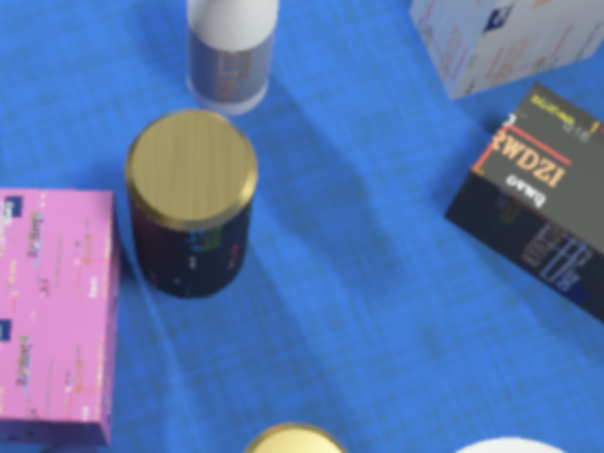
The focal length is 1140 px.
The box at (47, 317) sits 575 millimeters from the camera.
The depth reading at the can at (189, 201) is 552 millimeters.
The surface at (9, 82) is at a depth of 701 millimeters.
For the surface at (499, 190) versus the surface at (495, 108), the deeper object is the surface at (495, 108).
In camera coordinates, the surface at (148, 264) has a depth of 627 millimeters.
